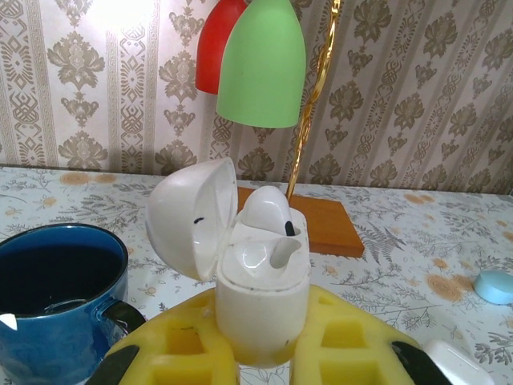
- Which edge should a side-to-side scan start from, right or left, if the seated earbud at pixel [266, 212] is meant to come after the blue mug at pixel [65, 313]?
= left
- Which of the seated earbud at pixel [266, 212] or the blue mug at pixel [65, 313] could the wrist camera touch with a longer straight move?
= the blue mug
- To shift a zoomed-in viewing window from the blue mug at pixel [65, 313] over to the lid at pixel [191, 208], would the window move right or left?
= right
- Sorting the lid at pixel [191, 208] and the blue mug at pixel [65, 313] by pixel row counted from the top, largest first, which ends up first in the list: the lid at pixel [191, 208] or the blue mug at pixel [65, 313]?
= the blue mug
